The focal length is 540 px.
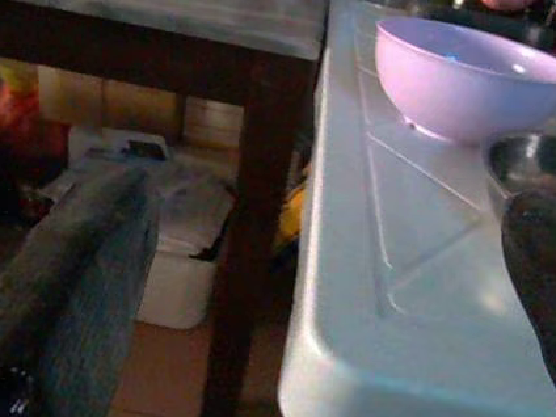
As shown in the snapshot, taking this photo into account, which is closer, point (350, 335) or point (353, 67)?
point (350, 335)

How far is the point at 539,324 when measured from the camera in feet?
0.286

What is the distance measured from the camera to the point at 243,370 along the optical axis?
2.822 feet

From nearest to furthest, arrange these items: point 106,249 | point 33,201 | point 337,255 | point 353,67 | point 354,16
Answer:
point 106,249
point 337,255
point 353,67
point 354,16
point 33,201

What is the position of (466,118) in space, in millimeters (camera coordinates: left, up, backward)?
(-121, 58, -333)

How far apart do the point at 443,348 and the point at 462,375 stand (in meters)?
0.013

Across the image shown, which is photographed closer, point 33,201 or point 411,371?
point 411,371

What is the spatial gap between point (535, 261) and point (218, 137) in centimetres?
110.6

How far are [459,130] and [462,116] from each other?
0.56 inches

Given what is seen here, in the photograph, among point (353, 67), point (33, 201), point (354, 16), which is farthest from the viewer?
point (33, 201)

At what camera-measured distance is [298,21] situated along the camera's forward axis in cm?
59.9

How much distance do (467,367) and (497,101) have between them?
0.184 meters

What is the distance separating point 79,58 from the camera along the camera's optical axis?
0.577 metres

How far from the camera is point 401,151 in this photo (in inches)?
13.66

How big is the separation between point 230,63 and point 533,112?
0.329 metres

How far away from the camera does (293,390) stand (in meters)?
0.205

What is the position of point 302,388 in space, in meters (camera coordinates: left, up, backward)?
(-0.009, -0.066, -0.199)

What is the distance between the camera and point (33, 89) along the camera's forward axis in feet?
3.818

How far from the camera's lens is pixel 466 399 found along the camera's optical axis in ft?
0.608

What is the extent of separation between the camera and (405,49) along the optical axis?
33.1cm

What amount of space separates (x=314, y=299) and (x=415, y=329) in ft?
0.134

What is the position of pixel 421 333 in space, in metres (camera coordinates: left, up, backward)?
(-0.056, -0.049, -0.208)

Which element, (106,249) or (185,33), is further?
(185,33)
